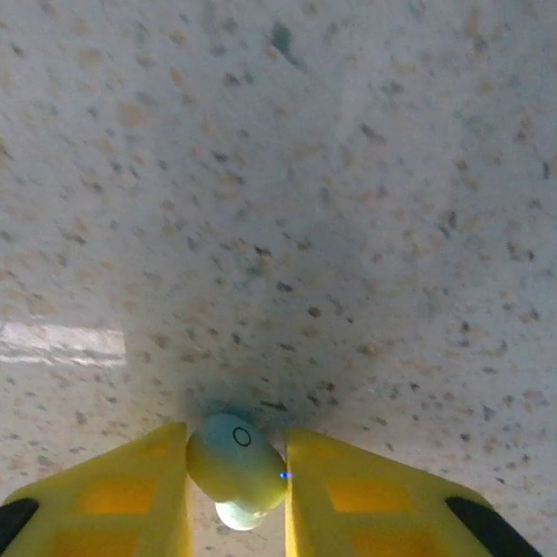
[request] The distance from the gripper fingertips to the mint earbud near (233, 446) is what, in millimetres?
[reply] 6 millimetres
